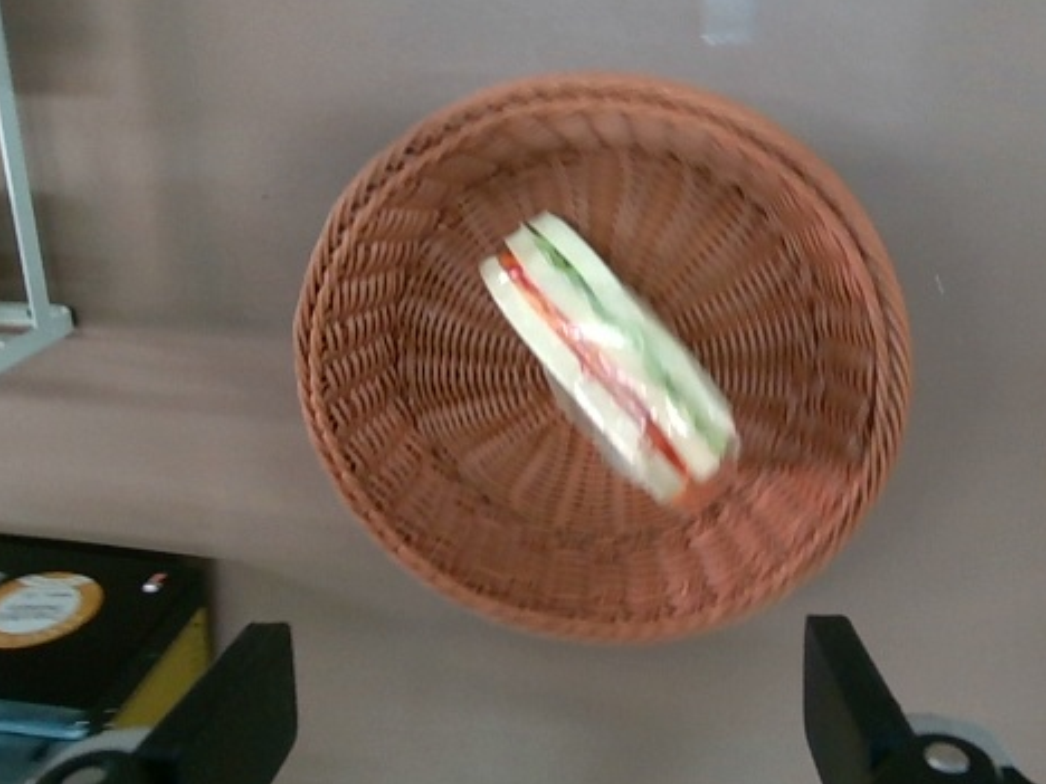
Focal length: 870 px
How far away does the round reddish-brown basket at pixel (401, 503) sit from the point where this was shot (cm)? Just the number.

46.0

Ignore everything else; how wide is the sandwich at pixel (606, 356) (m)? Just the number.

0.055

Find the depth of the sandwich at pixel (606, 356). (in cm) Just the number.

37.5

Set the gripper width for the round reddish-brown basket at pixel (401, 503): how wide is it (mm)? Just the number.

294

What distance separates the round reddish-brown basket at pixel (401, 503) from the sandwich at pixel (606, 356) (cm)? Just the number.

16.1

